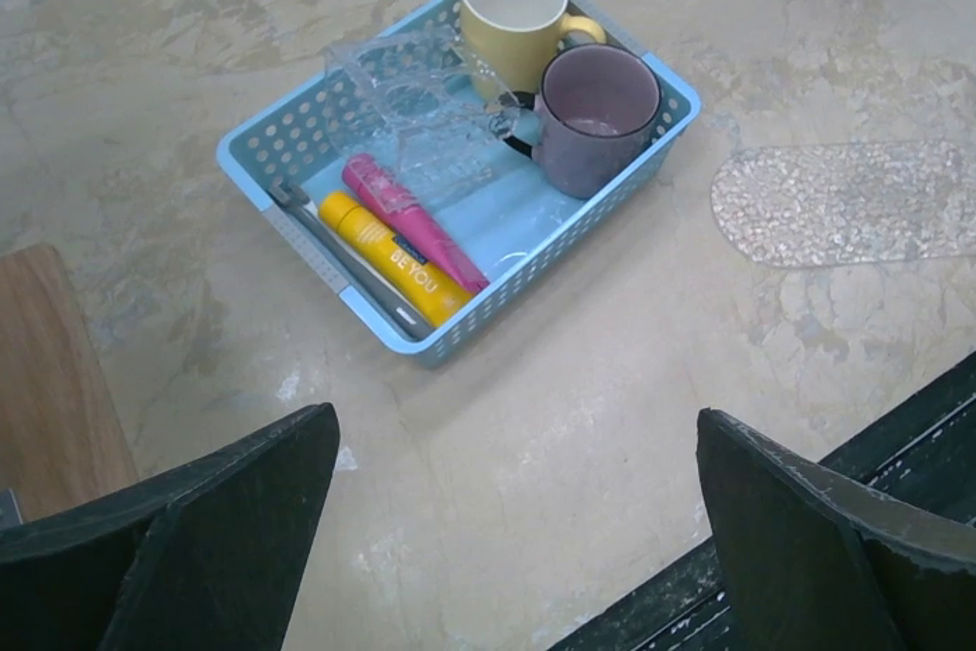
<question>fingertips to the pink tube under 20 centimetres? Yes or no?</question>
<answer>No</answer>
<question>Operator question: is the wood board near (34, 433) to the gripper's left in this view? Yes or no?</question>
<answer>Yes</answer>
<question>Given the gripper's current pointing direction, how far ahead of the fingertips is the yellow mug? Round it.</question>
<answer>40 centimetres</answer>
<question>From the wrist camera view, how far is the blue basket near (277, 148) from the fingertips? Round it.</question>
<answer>39 centimetres</answer>
